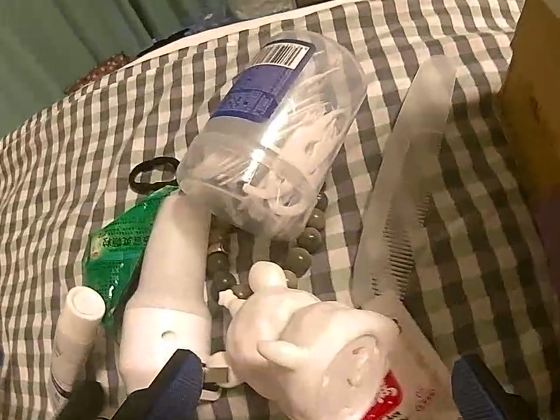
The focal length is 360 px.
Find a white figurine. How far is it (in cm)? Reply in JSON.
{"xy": [314, 356], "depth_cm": 10.5}
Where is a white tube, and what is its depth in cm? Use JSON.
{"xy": [84, 309], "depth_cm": 12.8}
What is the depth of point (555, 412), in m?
0.11
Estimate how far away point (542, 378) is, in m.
0.12
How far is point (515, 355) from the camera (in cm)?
12.6
